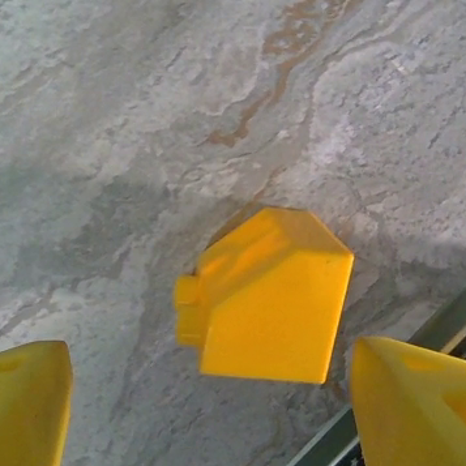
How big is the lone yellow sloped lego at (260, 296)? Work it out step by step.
Physical span ≈ 4.3 cm
Edge pixels: (249, 378), (274, 207)
Span in pixels = √((274 − 249)² + (378 − 207)²) = 173 px
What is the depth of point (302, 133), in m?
0.133
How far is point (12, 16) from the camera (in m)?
0.120
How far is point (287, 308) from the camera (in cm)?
10.7
